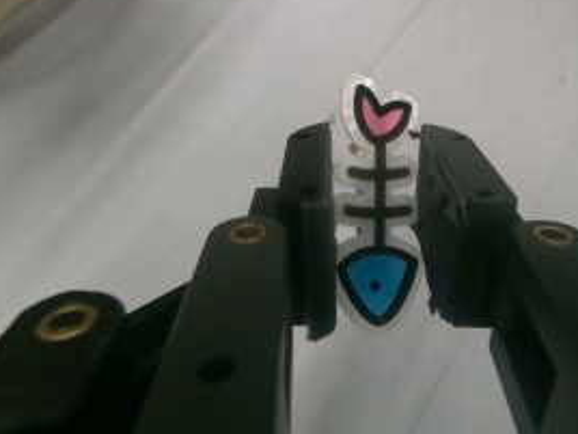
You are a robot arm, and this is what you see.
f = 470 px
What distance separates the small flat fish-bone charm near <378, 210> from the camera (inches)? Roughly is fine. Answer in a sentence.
That's 4 inches.
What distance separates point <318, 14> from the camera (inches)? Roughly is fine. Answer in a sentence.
That's 8 inches.
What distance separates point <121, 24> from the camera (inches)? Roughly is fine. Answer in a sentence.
That's 9 inches.
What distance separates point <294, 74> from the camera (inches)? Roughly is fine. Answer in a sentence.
That's 8 inches.
